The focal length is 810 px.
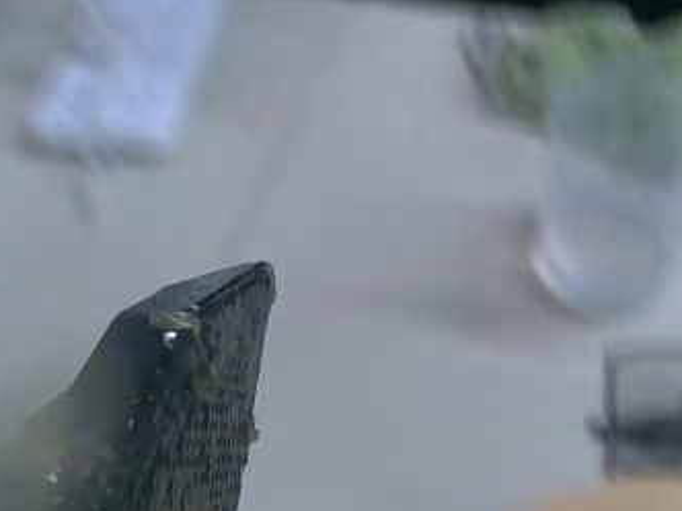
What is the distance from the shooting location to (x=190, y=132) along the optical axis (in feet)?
1.83

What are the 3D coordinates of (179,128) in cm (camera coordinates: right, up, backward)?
(-10.7, 8.6, -55.9)

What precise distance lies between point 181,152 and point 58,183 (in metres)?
0.08

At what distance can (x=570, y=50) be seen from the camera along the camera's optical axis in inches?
22.00

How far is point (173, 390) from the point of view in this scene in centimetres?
6.9

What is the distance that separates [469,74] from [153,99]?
0.23 meters

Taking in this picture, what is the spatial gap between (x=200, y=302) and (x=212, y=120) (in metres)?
0.50

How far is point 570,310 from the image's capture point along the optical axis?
44.9cm

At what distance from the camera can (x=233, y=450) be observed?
8.6cm

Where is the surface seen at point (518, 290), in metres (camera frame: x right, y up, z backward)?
(0.102, -0.021, -0.462)

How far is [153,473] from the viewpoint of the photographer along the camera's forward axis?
64 millimetres

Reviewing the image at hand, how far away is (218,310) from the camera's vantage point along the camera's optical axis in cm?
8.2

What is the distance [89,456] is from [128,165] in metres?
0.50

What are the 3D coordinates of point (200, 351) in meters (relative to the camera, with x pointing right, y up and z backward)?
(-0.013, -0.009, -0.075)

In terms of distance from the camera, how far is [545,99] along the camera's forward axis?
53.2 cm

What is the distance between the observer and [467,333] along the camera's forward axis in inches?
17.62
